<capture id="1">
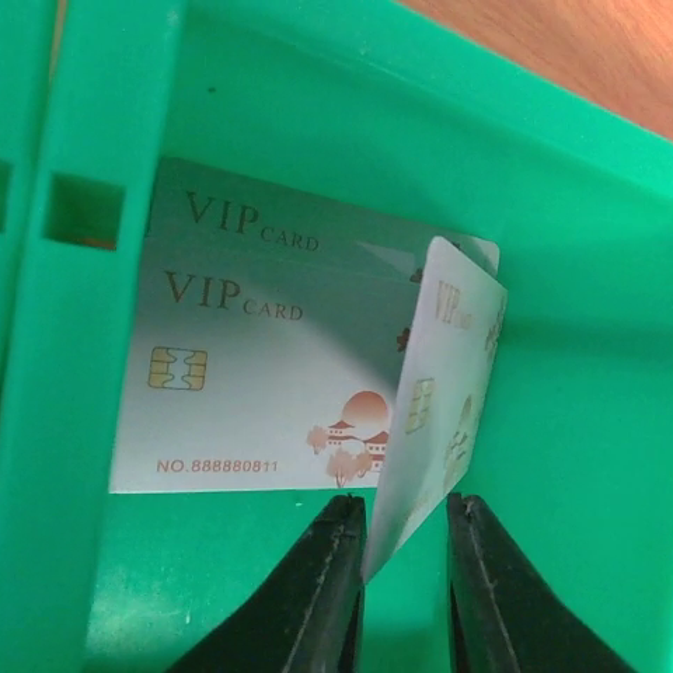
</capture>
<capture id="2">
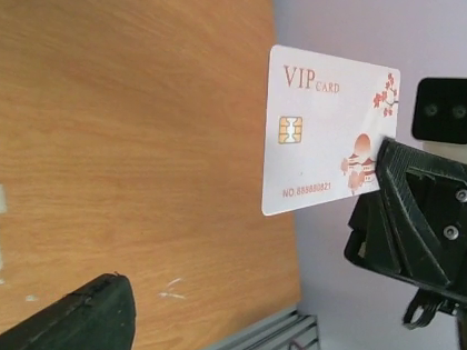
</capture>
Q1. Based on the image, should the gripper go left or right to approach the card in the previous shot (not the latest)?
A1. left

